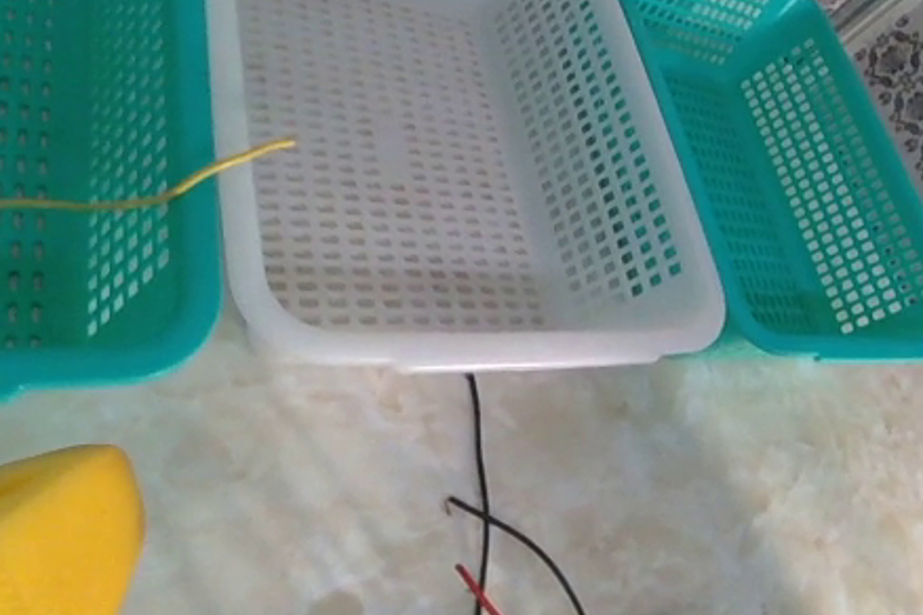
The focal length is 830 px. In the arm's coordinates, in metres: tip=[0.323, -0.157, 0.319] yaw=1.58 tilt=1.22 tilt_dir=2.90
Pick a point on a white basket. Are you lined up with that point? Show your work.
White basket: pixel (479, 207)
Going straight down, the gripper lands: below the image
Error right in the image ≈ 0.143 m
Error up in the image ≈ 0.296 m
Image right, in the arm's axes = (cos(yaw), sin(yaw)) = (cos(1.58), sin(1.58)) = (-0.009, 1.000)
Image up, in the arm's axes = (-sin(yaw), cos(yaw)) = (-1.000, -0.009)
Move = error right × image right + error up × image up = 0.143 × (-0.009, 1.000) + 0.296 × (-1.000, -0.009) = (-0.297, 0.140) m
Goal = tip + move = (0.323, -0.157) + (-0.297, 0.140) = (0.026, -0.017) m
Length of the move = √((-0.297)² + 0.140²) = 0.328 m
Lined up (within 0.02 m)? 0.328 ≥ 0.02, so no
